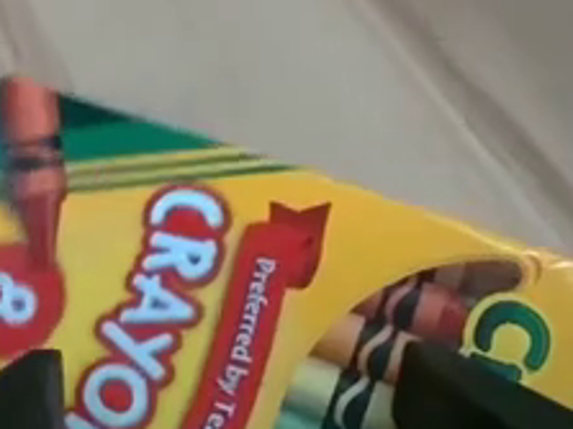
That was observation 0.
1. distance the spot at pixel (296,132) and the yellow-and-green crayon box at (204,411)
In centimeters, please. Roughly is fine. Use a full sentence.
As the crow flies, the spot at pixel (296,132) to the yellow-and-green crayon box at (204,411) is 5 centimeters.
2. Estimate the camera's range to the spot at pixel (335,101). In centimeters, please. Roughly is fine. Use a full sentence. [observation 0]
Measured from the camera, the spot at pixel (335,101) is 13 centimeters away.
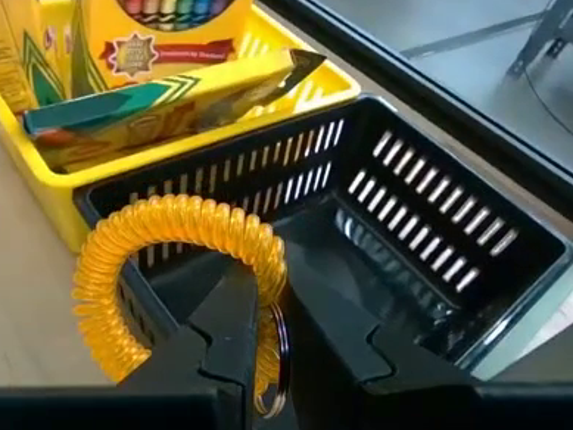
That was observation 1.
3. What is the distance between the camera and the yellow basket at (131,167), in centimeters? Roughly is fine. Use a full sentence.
The yellow basket at (131,167) has a depth from the camera of 15 centimeters.
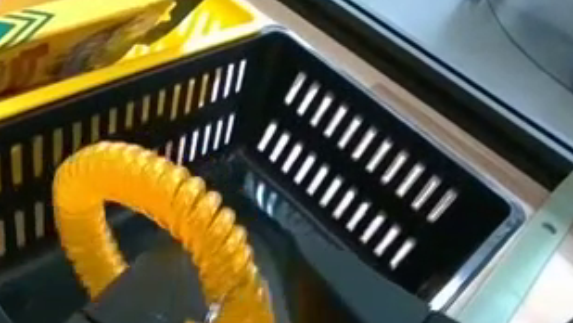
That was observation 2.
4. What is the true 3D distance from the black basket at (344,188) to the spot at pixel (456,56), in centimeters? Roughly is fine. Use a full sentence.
The estimated distance from the spot at pixel (456,56) to the black basket at (344,188) is 216 centimeters.
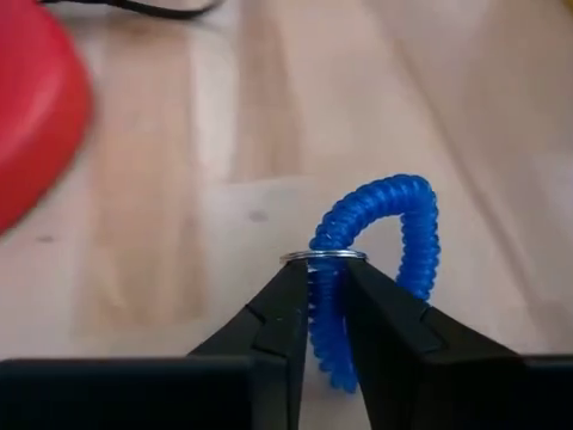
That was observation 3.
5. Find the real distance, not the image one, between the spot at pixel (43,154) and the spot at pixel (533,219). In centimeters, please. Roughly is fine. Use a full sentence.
The distance from the spot at pixel (43,154) to the spot at pixel (533,219) is 18 centimeters.
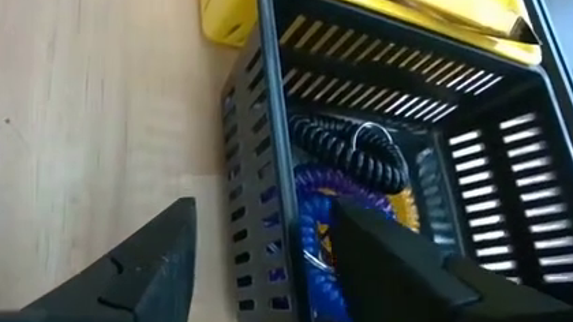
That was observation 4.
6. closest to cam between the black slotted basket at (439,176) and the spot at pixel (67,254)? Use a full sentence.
Between the black slotted basket at (439,176) and the spot at pixel (67,254), the one that comes first in depth is the spot at pixel (67,254).
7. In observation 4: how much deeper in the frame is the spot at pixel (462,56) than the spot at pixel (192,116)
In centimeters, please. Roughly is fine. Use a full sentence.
The additional distance from the camera to the spot at pixel (462,56), beyond the spot at pixel (192,116), is 3 centimeters.
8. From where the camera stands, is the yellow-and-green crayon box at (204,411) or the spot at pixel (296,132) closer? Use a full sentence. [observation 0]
Of the yellow-and-green crayon box at (204,411) and the spot at pixel (296,132), nearest the camera position is the yellow-and-green crayon box at (204,411).
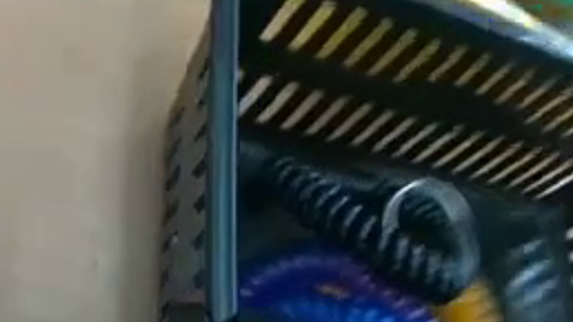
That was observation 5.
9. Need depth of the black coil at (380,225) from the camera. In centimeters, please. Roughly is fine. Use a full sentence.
The camera is separated from the black coil at (380,225) by 18 centimeters.
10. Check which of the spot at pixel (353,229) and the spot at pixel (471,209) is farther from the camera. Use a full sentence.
Measured from the camera, the farther of the spot at pixel (353,229) and the spot at pixel (471,209) is the spot at pixel (471,209).
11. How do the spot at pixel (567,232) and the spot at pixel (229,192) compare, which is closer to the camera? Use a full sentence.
For the spot at pixel (567,232) versus the spot at pixel (229,192), closer to the camera is the spot at pixel (229,192).
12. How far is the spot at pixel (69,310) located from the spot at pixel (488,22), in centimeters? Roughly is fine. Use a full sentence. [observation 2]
The distance of the spot at pixel (69,310) from the spot at pixel (488,22) is about 259 centimeters.
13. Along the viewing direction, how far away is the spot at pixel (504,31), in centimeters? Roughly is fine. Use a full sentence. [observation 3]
The spot at pixel (504,31) is at a depth of 18 centimeters.
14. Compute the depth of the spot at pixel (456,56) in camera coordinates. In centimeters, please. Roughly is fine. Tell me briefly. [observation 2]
The depth of the spot at pixel (456,56) is 227 centimeters.
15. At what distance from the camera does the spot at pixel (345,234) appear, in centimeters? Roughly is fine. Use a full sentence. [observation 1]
Measured from the camera, the spot at pixel (345,234) is 24 centimeters away.
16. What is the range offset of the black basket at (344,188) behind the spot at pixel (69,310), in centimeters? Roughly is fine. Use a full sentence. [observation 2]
Depth-wise, the black basket at (344,188) exceeds the spot at pixel (69,310) by 6 centimeters.
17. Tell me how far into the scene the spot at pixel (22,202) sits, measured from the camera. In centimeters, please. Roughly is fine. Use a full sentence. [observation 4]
From the lens, the spot at pixel (22,202) is about 12 centimeters away.
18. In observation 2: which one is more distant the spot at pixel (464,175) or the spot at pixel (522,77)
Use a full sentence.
Given the spot at pixel (464,175) and the spot at pixel (522,77), the farther one from the lens is the spot at pixel (522,77).
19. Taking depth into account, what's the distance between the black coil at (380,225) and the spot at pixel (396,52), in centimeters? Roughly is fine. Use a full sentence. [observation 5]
Going straight from the black coil at (380,225) to the spot at pixel (396,52) covers 4 centimeters.
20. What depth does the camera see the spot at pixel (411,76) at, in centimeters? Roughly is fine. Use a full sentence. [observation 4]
The photo places the spot at pixel (411,76) at a depth of 20 centimeters.
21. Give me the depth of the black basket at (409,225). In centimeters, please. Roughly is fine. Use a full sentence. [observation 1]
The black basket at (409,225) lies at roughly 23 centimeters from the camera.
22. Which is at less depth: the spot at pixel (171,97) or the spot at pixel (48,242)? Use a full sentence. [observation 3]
Between the spot at pixel (171,97) and the spot at pixel (48,242), the one that comes first in depth is the spot at pixel (48,242).
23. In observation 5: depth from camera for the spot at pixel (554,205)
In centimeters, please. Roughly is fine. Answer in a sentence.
The distance between the camera and the spot at pixel (554,205) comes out to 23 centimeters.
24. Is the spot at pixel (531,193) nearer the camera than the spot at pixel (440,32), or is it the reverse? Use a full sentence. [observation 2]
Weighing the spot at pixel (531,193) against the spot at pixel (440,32) for camera distance, the nearer is the spot at pixel (531,193).
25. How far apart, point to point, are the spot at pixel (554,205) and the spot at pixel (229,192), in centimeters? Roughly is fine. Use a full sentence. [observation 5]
The 3D distance between the spot at pixel (554,205) and the spot at pixel (229,192) comes to 15 centimeters.
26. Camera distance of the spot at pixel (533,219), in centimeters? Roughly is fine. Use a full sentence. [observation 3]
Along the camera's viewing axis, the spot at pixel (533,219) is 13 centimeters out.
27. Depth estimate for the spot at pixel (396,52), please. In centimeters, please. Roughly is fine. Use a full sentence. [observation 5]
From where the picture was taken, the spot at pixel (396,52) is about 17 centimeters away.
